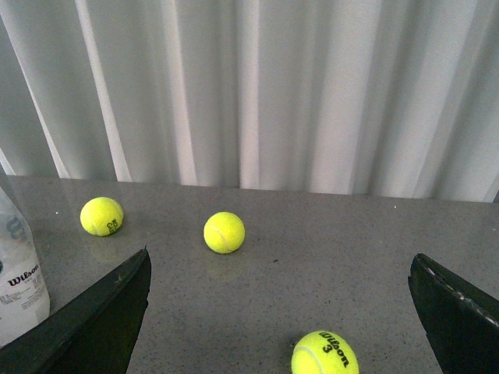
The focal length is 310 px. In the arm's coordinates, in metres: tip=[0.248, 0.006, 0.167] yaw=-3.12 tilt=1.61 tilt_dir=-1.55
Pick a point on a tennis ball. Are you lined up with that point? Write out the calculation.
Tennis ball: pixel (321, 352)
Going straight down, the gripper lands: below the picture
Error right in the picture ~ 0.056 m
Error up in the picture ~ 0.117 m
Picture right, in the arm's axes = (cos(yaw), sin(yaw)) = (cos(-3.12), sin(-3.12)) = (-1.000, -0.022)
Picture up, in the arm's axes = (-sin(yaw), cos(yaw)) = (0.022, -1.000)
Move = error right * picture right + error up * picture up = 0.056 * (-1.000, -0.022) + 0.117 * (0.022, -1.000) = (-0.053, -0.118) m
Target = tip + move = (0.248, 0.006) + (-0.053, -0.118) = (0.195, -0.112) m
Length of the move = sqrt((-0.053)**2 + (-0.118)**2) = 0.129 m
Lined up (within 0.02 m)? 0.129 >= 0.02, so no
